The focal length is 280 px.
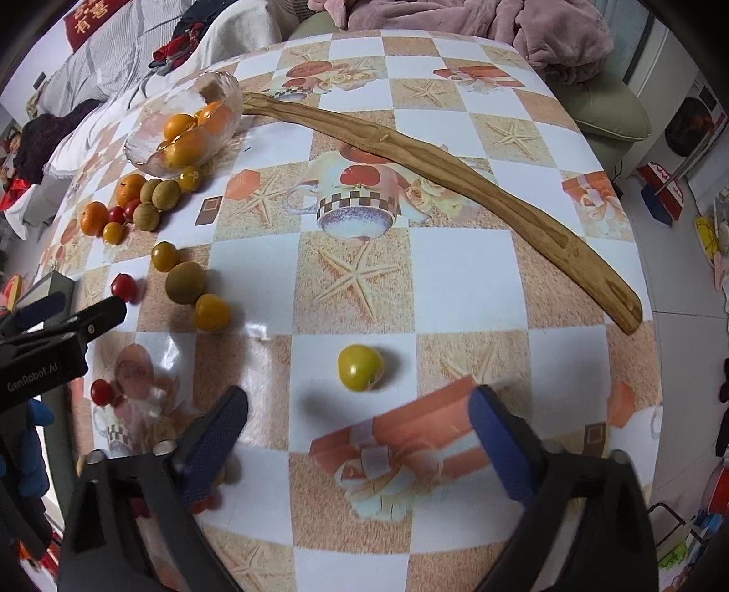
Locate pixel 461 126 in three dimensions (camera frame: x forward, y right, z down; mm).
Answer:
(182, 85, -151)

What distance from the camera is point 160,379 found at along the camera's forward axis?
5.95 inches

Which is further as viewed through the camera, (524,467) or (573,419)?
(573,419)

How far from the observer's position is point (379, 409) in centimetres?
13.5

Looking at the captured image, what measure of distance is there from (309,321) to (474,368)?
0.301ft

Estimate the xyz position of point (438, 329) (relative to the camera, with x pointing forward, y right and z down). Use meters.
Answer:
(0.143, 0.042, 0.010)

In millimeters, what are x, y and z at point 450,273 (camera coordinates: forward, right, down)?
(150, 52, -21)

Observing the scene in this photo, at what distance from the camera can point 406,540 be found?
113 mm

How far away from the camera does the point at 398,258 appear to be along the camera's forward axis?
156mm

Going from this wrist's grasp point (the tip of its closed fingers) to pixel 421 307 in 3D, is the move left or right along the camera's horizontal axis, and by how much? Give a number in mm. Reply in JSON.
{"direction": "right", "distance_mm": 33}

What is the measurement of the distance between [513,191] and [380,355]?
0.481 ft

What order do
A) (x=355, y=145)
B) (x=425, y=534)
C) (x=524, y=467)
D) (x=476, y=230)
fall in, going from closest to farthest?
1. (x=524, y=467)
2. (x=425, y=534)
3. (x=476, y=230)
4. (x=355, y=145)

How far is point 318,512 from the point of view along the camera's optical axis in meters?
0.122

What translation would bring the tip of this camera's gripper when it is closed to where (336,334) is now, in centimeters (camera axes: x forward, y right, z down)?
(1.9, -1.2, -2.4)

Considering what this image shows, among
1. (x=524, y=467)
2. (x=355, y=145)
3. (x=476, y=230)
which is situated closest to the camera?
(x=524, y=467)

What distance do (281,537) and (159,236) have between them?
0.236 m

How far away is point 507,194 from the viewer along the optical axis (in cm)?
15.0

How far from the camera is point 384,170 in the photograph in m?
0.174

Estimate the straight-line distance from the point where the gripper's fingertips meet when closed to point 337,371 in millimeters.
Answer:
18

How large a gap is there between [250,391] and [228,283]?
0.069 m

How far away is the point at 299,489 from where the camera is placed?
0.127m

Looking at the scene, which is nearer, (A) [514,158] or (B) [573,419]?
(B) [573,419]

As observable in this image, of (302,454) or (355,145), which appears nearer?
(302,454)

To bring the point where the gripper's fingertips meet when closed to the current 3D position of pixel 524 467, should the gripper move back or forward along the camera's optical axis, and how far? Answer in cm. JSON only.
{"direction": "back", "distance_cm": 6.8}

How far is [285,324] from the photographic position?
0.499 feet

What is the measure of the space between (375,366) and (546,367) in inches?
3.88

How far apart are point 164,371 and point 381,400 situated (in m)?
0.142
